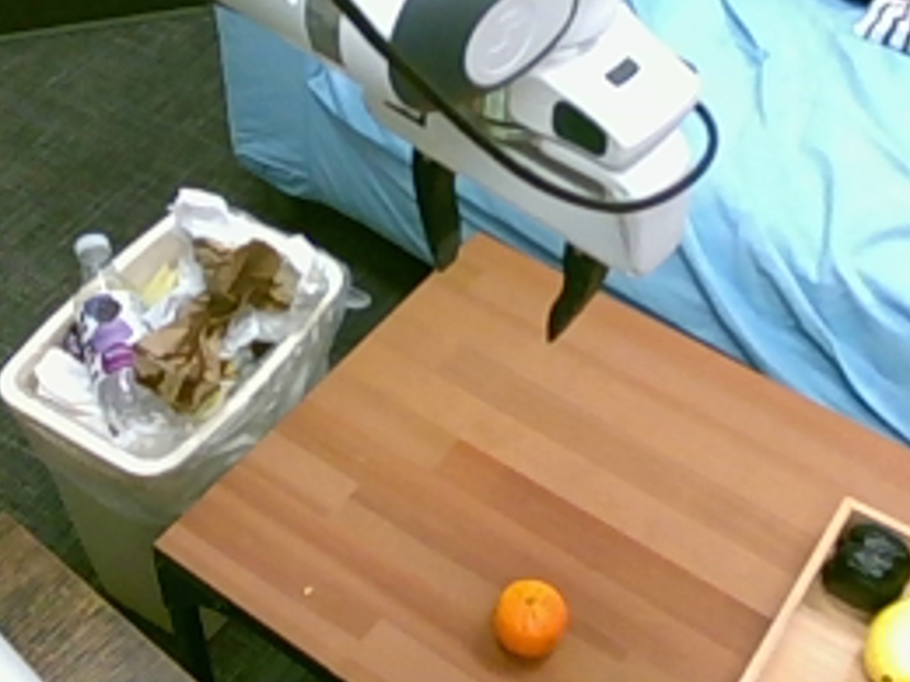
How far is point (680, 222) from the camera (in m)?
0.727
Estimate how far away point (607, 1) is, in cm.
66.9
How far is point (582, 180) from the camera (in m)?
0.720
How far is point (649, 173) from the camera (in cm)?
68.6
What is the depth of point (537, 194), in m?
0.752
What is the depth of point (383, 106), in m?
0.808
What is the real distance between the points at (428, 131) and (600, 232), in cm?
12.1
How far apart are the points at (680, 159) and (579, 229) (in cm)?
7.0
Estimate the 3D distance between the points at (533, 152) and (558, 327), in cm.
12.7
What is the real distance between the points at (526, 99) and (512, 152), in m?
0.065
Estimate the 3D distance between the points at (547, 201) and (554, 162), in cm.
2.7
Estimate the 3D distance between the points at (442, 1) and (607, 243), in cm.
21.6
